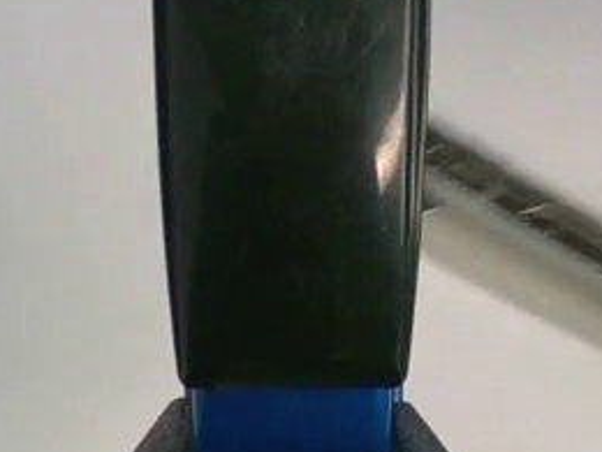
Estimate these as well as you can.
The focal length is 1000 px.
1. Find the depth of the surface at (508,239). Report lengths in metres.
approximately 0.318 m
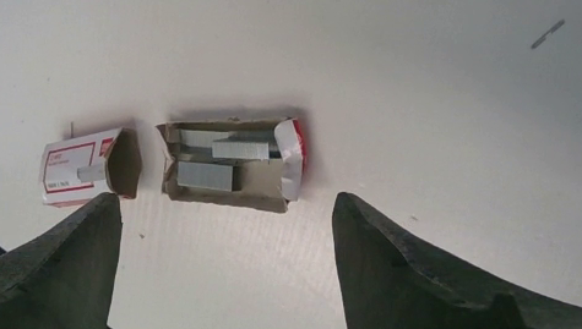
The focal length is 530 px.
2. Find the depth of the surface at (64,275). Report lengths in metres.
approximately 0.094 m
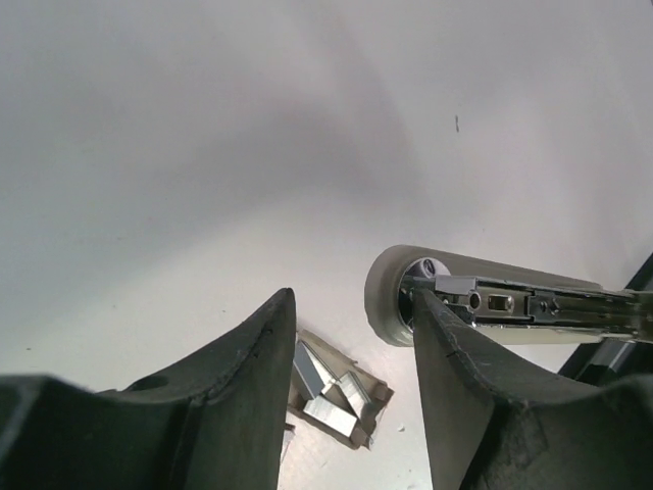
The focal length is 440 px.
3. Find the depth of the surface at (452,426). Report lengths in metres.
approximately 0.082 m
